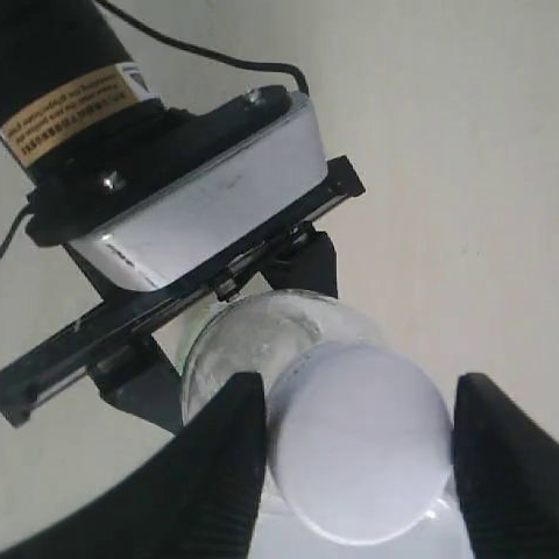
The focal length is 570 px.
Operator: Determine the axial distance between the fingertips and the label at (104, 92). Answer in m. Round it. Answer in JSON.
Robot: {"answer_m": 0.10}
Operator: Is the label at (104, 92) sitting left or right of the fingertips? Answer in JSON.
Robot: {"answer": "left"}
